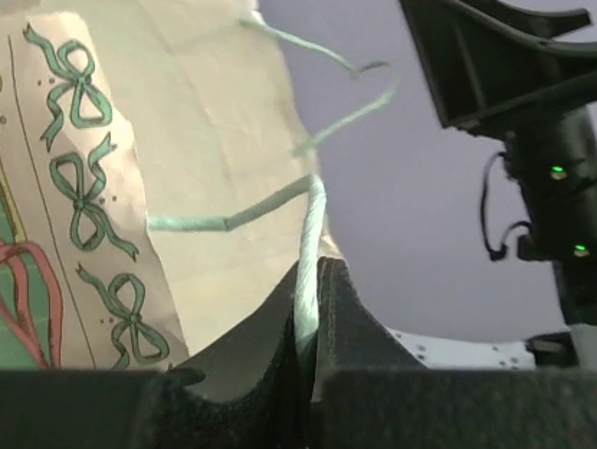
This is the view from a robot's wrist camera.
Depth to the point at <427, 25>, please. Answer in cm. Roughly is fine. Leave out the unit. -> 29
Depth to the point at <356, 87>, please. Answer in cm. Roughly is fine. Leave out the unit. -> 85
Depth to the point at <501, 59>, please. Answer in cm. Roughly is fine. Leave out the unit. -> 28
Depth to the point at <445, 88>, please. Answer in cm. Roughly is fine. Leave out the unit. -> 30
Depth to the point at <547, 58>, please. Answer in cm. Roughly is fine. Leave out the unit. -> 27
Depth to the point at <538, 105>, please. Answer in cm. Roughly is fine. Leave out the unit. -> 28
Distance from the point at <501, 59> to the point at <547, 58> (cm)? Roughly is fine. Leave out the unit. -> 2
